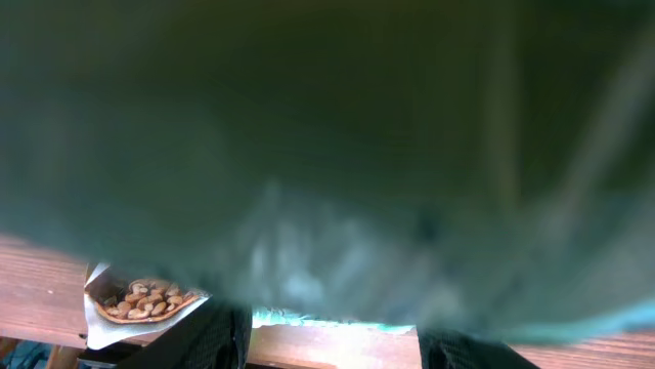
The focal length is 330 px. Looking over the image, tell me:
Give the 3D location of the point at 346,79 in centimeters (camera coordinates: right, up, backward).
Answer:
(0.5, 2.9, -9.2)

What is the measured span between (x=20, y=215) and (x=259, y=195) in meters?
0.131

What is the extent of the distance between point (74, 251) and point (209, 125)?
138 mm

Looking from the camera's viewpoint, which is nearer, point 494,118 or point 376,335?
point 494,118

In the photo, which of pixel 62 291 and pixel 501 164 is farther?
pixel 62 291

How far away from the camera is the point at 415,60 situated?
0.088 m

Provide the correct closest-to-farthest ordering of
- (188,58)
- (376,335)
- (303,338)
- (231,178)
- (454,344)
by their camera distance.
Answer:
(454,344)
(188,58)
(231,178)
(376,335)
(303,338)

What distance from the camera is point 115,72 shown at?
10.0 cm

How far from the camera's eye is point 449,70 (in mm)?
89

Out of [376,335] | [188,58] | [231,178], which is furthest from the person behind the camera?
[376,335]

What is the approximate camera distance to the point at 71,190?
137mm

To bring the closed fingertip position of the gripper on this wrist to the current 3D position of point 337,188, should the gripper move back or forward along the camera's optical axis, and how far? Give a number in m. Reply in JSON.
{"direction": "forward", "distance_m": 0.018}

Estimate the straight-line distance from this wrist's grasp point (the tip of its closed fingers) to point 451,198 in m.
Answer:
0.054

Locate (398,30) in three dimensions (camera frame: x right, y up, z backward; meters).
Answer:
(0.018, 0.039, -0.084)

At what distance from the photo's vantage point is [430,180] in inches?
4.29

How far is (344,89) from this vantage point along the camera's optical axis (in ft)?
0.309

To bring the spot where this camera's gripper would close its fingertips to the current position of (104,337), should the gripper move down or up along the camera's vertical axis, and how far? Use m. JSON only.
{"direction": "down", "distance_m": 0.021}

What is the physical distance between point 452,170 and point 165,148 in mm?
97

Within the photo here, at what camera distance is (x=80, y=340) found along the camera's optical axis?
0.345 m

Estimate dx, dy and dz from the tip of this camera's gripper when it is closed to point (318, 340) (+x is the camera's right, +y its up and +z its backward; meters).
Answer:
(-0.007, -0.084, -0.156)

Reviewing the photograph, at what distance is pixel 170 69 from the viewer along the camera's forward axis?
0.097 meters

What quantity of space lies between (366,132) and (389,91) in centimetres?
1.4

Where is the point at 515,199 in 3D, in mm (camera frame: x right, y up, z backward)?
(63, -5, -111)

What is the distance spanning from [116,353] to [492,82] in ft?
1.435

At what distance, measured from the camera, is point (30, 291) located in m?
0.248

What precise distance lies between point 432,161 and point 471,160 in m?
0.012

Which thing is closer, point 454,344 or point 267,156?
point 454,344
